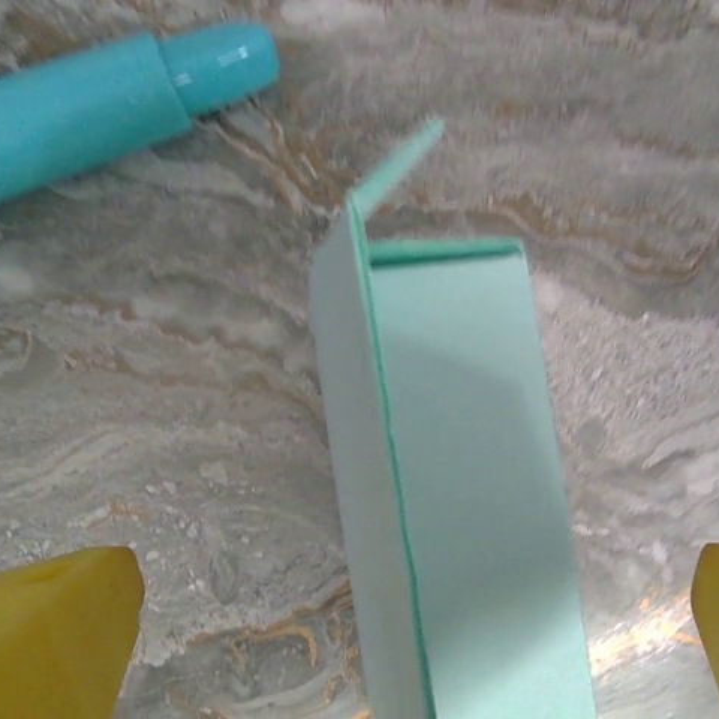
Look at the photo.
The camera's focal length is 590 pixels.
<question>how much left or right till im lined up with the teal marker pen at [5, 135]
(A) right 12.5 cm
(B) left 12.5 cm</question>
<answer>B</answer>
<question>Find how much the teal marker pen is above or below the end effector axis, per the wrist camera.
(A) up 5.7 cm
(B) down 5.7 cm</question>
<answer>A</answer>
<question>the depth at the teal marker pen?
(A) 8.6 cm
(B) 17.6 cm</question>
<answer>B</answer>
